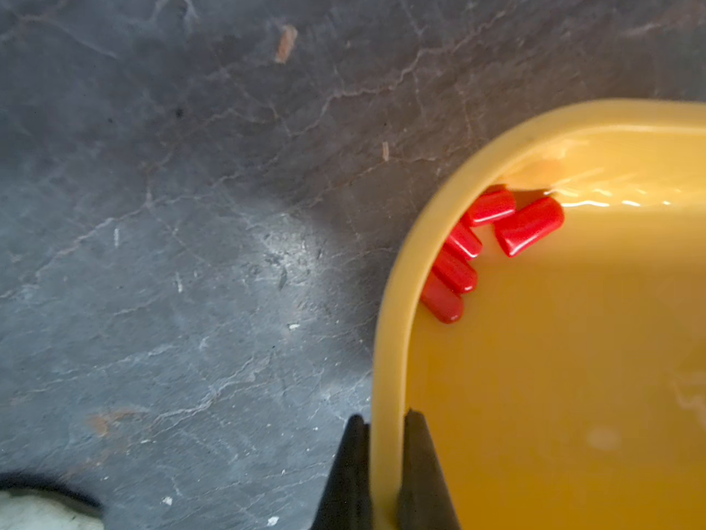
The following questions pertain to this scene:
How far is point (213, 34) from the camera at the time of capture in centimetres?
8.6

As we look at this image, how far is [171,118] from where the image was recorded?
9.5cm

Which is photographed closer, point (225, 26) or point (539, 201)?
point (225, 26)

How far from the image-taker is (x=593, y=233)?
145mm

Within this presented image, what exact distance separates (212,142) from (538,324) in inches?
5.34

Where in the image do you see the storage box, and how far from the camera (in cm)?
(390, 345), 7.8 cm

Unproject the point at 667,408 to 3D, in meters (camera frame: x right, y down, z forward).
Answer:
(0.138, 0.058, 0.156)

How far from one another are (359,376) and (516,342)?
68 mm

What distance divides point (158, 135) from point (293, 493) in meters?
0.18

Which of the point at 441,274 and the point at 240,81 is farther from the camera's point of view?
the point at 441,274

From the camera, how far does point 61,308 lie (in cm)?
11.9

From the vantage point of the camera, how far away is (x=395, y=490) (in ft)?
0.25

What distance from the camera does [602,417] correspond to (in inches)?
6.10

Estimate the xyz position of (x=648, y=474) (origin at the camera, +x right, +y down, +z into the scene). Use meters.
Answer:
(0.128, 0.085, 0.157)

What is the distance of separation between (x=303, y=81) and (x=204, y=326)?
0.08m

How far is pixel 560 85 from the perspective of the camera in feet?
0.35

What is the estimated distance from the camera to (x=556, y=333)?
0.15 metres

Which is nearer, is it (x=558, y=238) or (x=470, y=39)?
(x=470, y=39)
